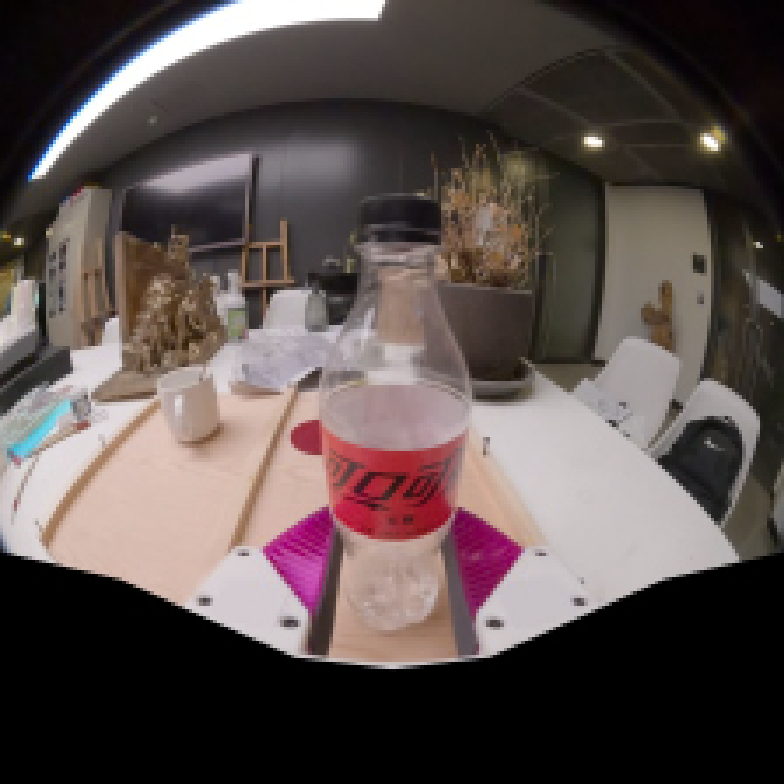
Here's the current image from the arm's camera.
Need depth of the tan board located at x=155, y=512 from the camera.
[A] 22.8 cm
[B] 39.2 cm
A
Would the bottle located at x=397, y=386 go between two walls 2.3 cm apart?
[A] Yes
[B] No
B
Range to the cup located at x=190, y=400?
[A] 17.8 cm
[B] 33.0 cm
B
